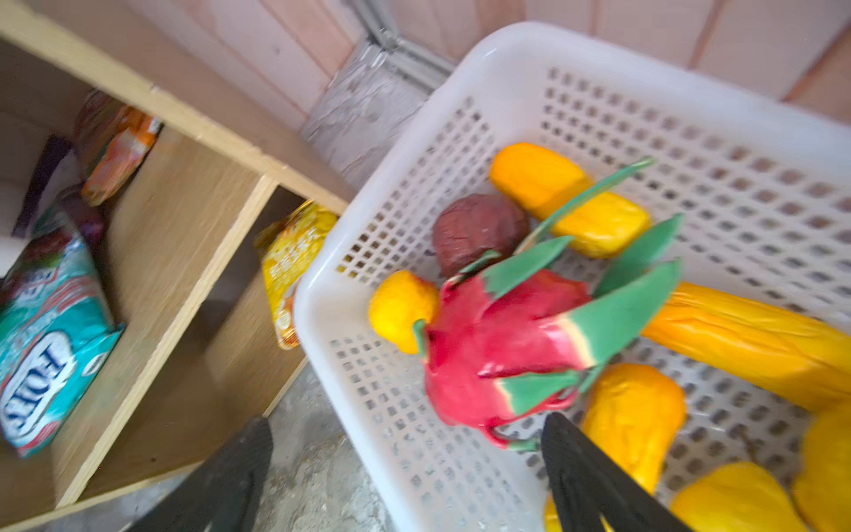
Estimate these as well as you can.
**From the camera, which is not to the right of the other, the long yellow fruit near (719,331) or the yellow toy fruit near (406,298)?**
the yellow toy fruit

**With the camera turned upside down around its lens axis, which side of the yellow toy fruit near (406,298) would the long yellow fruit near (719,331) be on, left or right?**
left

